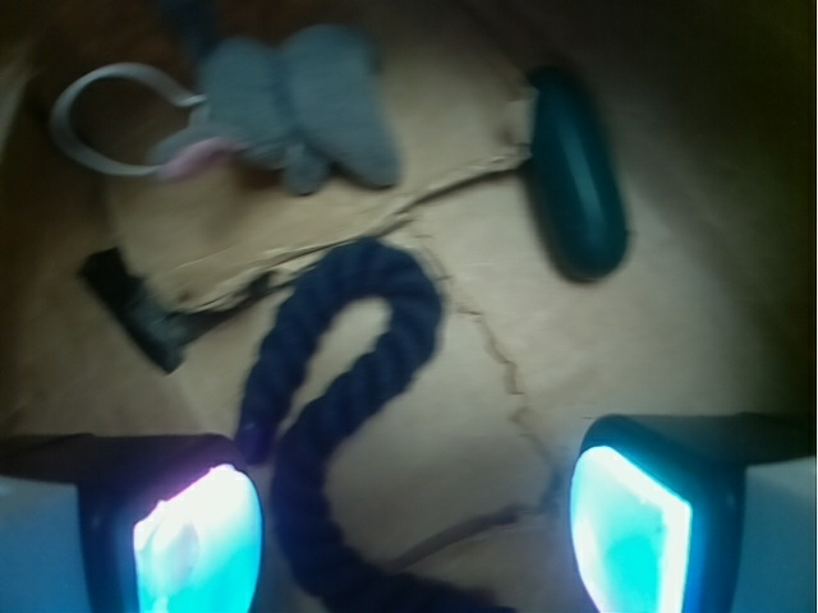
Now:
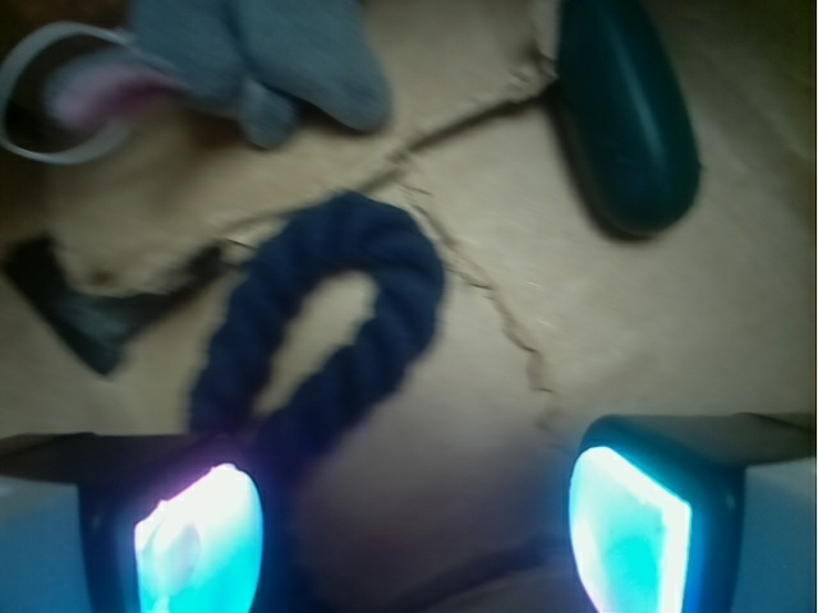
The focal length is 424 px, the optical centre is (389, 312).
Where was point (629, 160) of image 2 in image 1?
[581, 225]
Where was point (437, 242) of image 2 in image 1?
[438, 277]
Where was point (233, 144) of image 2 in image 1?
[273, 189]
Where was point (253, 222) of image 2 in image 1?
[299, 257]
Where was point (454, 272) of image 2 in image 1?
[450, 301]
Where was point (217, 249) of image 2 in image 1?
[268, 274]
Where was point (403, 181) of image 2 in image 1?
[412, 227]
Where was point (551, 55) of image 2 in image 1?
[527, 140]
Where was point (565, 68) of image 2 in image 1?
[536, 149]
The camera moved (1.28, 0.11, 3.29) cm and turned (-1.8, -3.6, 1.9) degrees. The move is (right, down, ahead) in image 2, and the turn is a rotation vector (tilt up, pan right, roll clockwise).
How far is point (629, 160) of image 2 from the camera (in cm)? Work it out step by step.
In image 1: (581, 225)
Lens distortion: too large to triangulate
Estimated depth: about 9.1 cm
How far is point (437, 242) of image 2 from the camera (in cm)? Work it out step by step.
In image 1: (438, 277)
Lens distortion: small
Without the rotation = (438, 277) rotated by (1.8, 3.6, -1.9) degrees = (464, 261)
Parallax in x = 464 - 437 = 27 px
Pixels from centre = 464 - 389 = 75 px
Depth = (focal length * move right - pixels from centre * move ahead) / parallax = (424 * 1.28 - 75 * 3.29) / 27 = (542.72 - 246.75) / 27 = 295.97 / 27 = 11.0 cm
